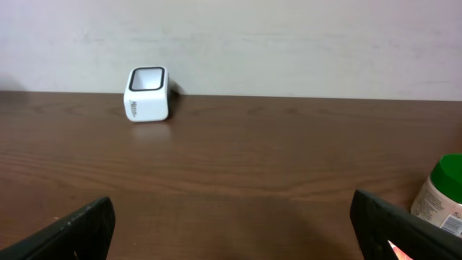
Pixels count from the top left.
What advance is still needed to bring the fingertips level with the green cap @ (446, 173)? ~13.1 centimetres
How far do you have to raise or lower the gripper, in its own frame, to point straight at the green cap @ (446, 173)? down: 7.2 centimetres
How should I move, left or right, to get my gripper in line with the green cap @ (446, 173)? right
